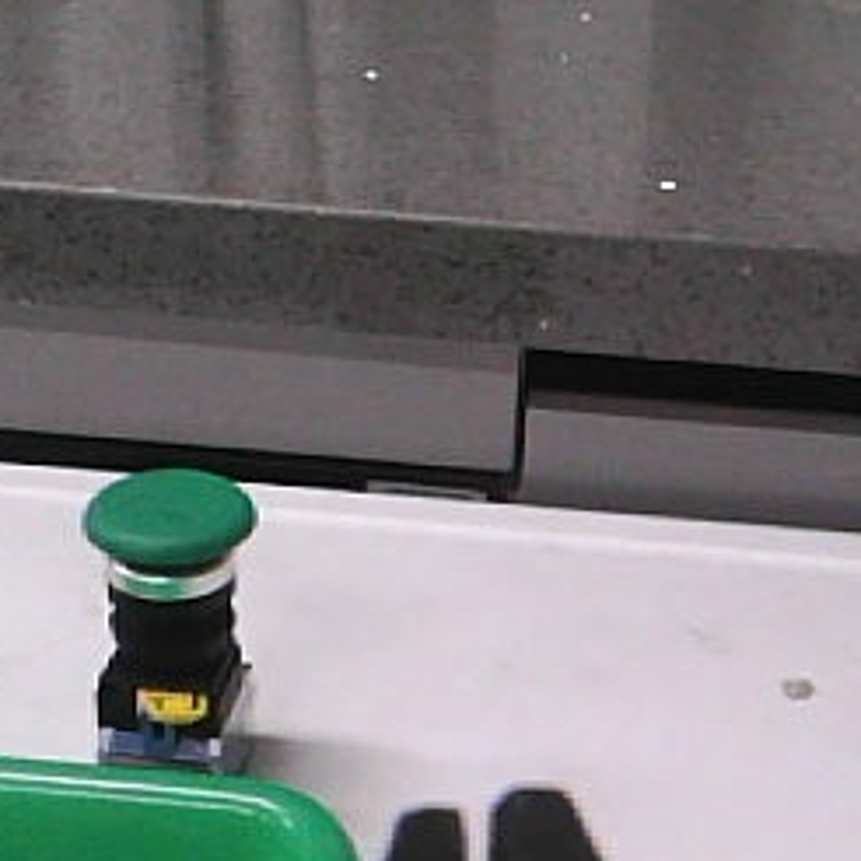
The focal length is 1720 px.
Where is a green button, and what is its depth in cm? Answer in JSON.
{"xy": [166, 519], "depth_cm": 38.1}
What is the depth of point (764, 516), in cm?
56.0
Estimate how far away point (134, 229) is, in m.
0.52
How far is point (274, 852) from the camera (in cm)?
36.8
